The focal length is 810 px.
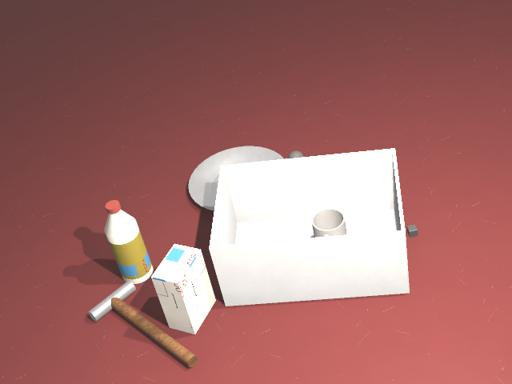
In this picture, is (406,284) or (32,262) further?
(32,262)

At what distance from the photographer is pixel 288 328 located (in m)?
1.622

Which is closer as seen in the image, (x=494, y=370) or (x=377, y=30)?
(x=494, y=370)

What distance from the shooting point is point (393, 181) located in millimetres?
1777

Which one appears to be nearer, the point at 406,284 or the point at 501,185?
the point at 406,284

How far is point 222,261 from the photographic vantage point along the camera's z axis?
1.607 m

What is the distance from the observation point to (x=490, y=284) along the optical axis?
5.315 ft

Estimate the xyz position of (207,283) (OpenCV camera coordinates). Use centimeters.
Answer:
(-9.9, 18.8, 166.4)

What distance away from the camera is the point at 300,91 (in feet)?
7.407

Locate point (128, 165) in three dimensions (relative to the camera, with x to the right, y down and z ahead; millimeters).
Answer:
(-335, -70, 2132)

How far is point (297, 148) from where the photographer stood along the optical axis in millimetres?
2064

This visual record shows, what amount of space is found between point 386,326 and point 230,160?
0.663 m

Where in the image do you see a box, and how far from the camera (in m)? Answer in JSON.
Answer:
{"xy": [184, 288], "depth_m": 1.578}

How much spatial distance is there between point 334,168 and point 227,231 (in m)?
0.270

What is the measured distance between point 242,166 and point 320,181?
0.176m

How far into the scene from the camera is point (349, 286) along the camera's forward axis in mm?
1636

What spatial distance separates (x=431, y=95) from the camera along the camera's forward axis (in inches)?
84.20

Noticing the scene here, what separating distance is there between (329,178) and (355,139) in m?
0.302
